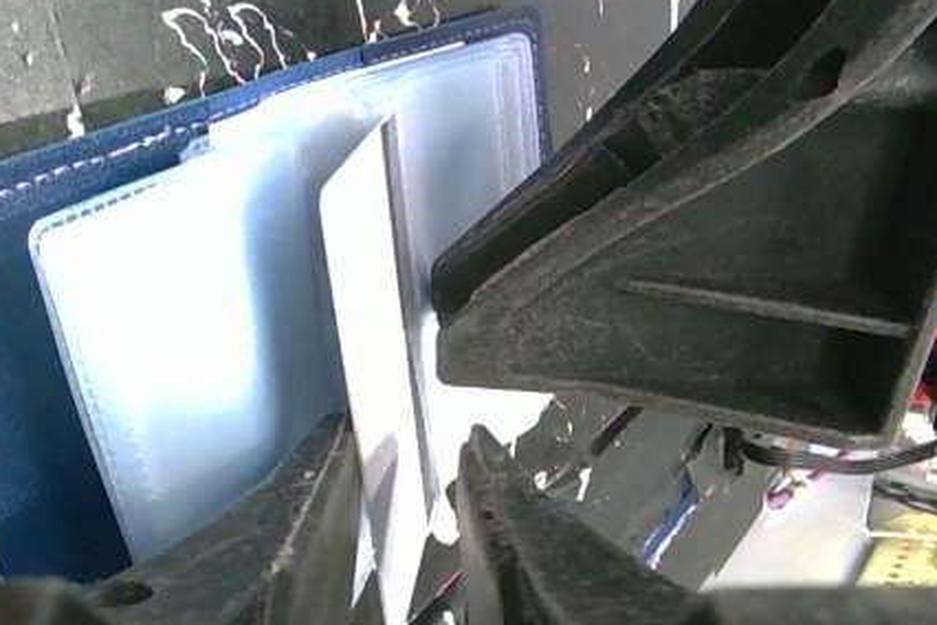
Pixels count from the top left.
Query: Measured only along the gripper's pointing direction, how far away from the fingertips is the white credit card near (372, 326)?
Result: 2.1 cm along the approach axis.
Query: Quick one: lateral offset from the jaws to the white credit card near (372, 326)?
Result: 0.7 cm left, more or less.
